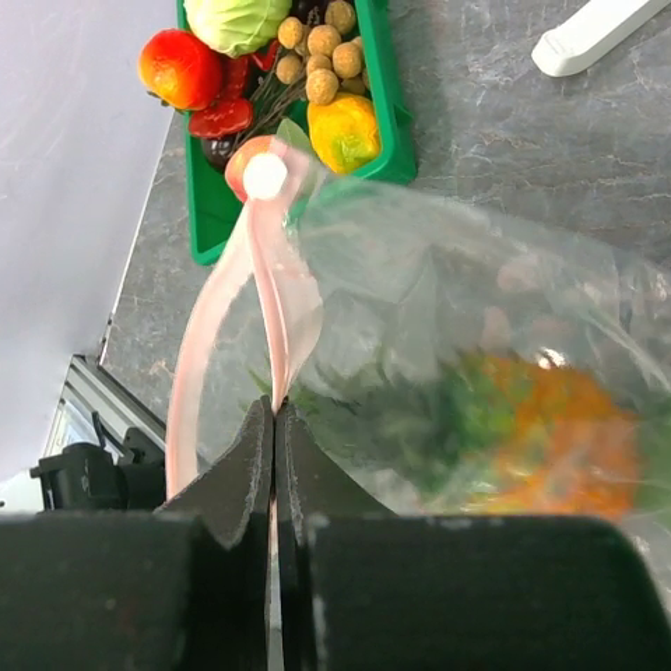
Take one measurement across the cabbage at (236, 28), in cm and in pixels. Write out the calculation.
Physical span ≈ 7.8 cm
Edge pixels: (190, 28), (277, 28)
Span in the image = 277 - 190 = 87 px
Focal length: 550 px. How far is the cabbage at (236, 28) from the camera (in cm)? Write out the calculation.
Depth = focal length * physical span / span in the image = 550 * 7.8 / 87 = 49.3 cm
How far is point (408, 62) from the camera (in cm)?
48.3
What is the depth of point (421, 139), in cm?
46.5
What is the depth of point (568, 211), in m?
0.376
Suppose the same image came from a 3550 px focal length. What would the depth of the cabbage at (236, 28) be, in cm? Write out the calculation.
Depth = focal length * physical span / span in the image = 3550 * 7.8 / 87 = 318.3 cm
